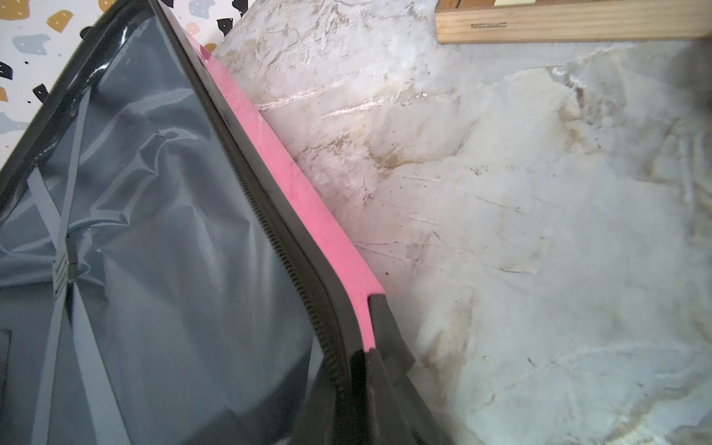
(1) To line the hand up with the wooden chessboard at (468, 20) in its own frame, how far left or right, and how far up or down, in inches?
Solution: right by 3.6 in and up by 5.2 in
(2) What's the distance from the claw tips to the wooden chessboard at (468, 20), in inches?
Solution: 9.5 in
